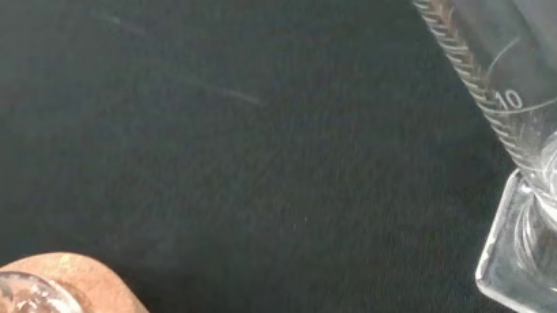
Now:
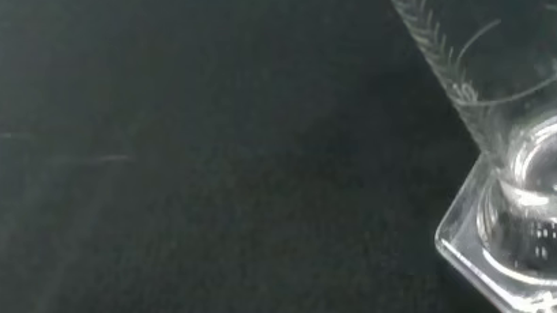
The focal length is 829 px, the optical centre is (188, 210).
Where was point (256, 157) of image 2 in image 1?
[390, 150]
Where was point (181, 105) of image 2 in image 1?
[311, 58]
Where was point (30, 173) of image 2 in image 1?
[145, 79]
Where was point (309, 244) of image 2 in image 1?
[440, 264]
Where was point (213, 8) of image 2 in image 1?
out of view
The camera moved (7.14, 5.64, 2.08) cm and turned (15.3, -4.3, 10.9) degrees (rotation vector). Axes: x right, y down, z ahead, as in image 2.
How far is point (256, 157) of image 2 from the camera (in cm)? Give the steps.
Match in image 1: (390, 150)
Lens distortion: small
With the camera's turn undone = (390, 150) rotated by (-15.3, 4.3, -10.9) degrees = (466, 328)
Shift in x = 466 − 256 = 210 px
Pixels from centre = 466 − 188 = 278 px
Depth = (focal length × move right − pixels from centre × move ahead) ÷ shift = (829 × 7.14 − 278 × 2.08) ÷ 210 = (5919.06 − 578.24) ÷ 210 = 5340.82 ÷ 210 = 25.4 cm
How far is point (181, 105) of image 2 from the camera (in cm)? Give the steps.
Match in image 1: (311, 58)
Lens distortion: small
With the camera's turn undone = (311, 58) rotated by (-15.3, 4.3, -10.9) degrees = (363, 253)
Shift in x = 363 − 181 = 182 px
Pixels from centre = 363 − 188 = 175 px
Depth = (focal length × move right − pixels from centre × move ahead) ÷ shift = (829 × 7.14 − 175 × 2.08) ÷ 182 = (5919.06 − 364) ÷ 182 = 5555.06 ÷ 182 = 30.5 cm
